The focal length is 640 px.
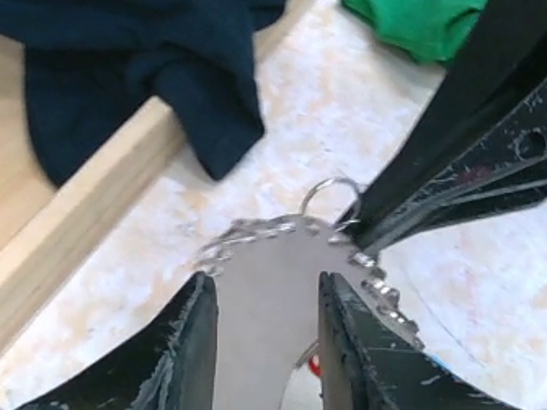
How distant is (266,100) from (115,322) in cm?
21.3

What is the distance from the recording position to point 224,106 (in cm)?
42.0

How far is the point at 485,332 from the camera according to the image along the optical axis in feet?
1.259

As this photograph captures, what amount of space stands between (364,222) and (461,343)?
0.619ft

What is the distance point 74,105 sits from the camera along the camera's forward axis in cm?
44.9

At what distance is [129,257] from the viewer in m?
0.394

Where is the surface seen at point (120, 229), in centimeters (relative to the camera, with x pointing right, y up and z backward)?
(-9.8, -1.6, -40.6)

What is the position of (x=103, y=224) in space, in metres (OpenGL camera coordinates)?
(-0.104, -0.012, -0.391)

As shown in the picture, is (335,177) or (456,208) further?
(335,177)

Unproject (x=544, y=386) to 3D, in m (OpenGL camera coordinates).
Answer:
(0.155, -0.104, -0.365)

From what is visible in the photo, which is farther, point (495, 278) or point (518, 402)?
point (495, 278)

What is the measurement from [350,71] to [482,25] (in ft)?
1.122

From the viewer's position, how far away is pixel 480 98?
191 mm

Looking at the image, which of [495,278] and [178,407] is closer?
[178,407]

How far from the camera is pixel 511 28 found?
0.176 metres

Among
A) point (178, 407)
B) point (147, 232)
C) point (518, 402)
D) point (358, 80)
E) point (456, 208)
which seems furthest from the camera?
point (358, 80)

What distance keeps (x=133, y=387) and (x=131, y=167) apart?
318mm

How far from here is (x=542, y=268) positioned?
1.365 feet

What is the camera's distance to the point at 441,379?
89mm

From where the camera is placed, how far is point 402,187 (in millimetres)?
214

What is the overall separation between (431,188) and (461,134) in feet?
0.065

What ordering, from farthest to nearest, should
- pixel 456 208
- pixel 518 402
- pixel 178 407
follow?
pixel 518 402, pixel 456 208, pixel 178 407

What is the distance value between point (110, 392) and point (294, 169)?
1.231 ft
